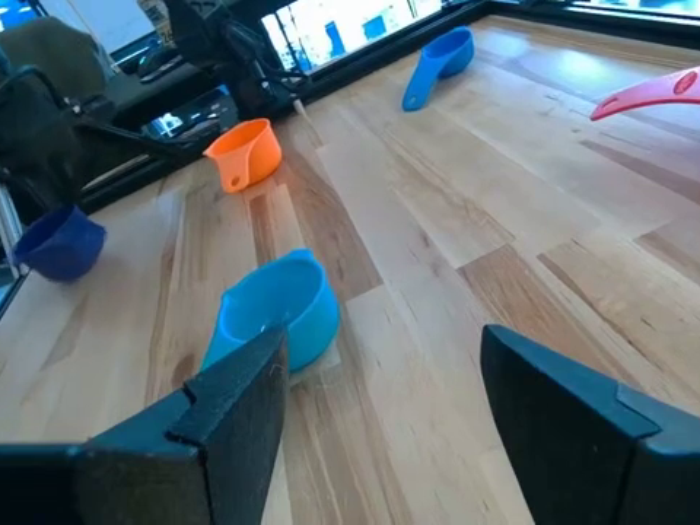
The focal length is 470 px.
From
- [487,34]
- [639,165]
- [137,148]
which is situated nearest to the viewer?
[639,165]

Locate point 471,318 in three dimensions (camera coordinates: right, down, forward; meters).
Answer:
(0.069, 0.032, 0.269)

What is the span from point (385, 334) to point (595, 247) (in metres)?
0.131

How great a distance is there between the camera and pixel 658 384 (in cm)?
20.1

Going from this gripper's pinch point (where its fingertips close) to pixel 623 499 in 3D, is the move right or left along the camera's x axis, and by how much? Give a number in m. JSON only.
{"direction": "right", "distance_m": 0.026}

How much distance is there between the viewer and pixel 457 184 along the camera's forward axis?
0.380 metres

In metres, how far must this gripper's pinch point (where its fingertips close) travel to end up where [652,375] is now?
0.158

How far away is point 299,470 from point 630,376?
161 mm

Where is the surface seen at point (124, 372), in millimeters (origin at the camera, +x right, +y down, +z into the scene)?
(-173, 84, 358)

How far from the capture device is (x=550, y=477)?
0.078 metres

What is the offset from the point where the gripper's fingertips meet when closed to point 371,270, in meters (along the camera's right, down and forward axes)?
(0.005, -0.013, 0.229)

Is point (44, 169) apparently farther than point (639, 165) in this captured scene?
Yes

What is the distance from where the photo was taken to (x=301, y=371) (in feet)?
0.946

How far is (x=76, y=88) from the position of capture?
1250mm

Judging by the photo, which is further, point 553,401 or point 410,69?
point 410,69

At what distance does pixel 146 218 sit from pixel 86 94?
90.1cm

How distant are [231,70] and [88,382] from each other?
1.520 feet

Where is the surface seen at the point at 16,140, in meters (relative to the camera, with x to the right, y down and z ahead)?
(-0.308, -0.112, 0.430)

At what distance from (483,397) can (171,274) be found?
1.077 ft

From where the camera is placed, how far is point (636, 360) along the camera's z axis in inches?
8.37

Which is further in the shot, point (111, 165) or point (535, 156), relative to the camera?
point (111, 165)

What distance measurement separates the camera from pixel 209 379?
7.6 centimetres

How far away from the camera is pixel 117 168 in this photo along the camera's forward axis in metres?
0.750

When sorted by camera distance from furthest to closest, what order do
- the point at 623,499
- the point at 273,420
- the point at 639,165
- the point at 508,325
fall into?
the point at 639,165, the point at 508,325, the point at 273,420, the point at 623,499

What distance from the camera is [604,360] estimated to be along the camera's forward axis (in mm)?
219

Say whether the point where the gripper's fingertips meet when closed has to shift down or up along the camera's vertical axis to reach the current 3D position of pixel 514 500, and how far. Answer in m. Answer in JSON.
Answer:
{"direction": "down", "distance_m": 0.077}
